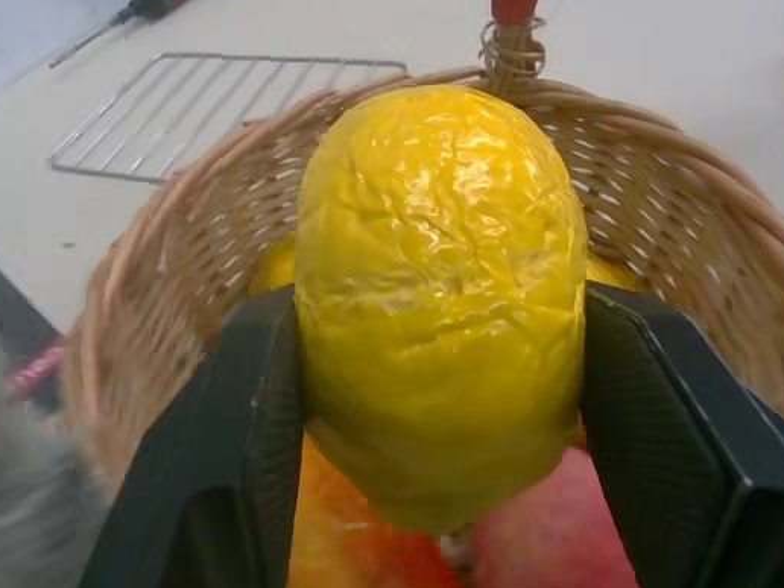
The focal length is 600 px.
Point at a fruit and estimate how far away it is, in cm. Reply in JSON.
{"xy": [444, 236], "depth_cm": 8.1}
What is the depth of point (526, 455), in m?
0.082
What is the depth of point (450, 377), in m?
0.076
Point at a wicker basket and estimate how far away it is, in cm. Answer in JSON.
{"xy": [676, 213], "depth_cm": 22.1}
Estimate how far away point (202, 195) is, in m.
0.223
